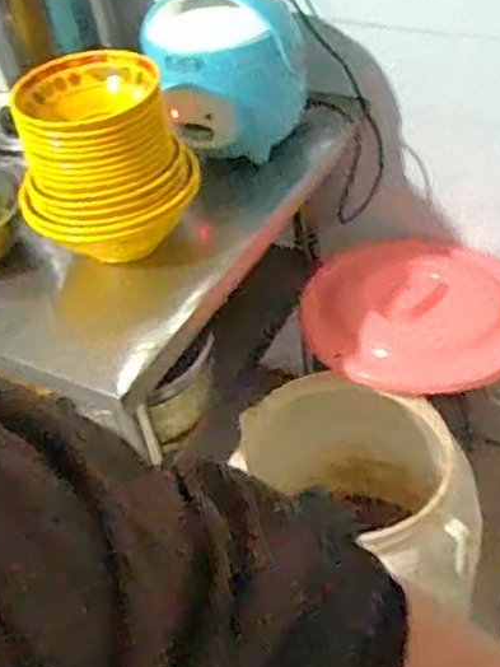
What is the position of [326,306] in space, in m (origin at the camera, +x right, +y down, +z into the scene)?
(0.122, -0.044, 1.247)

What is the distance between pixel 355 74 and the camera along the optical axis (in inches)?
48.40

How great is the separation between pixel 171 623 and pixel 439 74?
3.708ft

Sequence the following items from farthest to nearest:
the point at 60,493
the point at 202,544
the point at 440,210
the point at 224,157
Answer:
the point at 440,210
the point at 224,157
the point at 202,544
the point at 60,493

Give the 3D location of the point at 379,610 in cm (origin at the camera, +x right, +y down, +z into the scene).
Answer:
(5.8, 12.4, 35.9)

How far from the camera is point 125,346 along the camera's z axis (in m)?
0.93

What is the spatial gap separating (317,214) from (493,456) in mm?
594

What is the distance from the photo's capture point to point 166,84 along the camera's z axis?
106.3 centimetres

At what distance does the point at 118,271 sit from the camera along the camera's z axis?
45.21 inches

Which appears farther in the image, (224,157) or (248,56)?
(224,157)

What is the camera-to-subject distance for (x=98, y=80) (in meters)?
1.02

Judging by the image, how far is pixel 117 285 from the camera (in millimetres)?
1185

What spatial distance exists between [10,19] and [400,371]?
0.97 meters

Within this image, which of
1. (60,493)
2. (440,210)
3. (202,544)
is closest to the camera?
(60,493)

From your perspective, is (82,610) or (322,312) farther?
(322,312)

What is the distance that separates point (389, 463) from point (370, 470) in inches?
1.22

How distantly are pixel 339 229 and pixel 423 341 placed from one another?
1.193 ft

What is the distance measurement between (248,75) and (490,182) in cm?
54.3

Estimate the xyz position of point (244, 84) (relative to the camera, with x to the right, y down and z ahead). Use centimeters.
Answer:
(-0.7, -34.9, 108.0)

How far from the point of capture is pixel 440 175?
1384mm

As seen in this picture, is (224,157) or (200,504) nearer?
(200,504)

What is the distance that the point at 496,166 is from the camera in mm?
1356

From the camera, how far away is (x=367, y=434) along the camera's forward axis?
120.0cm
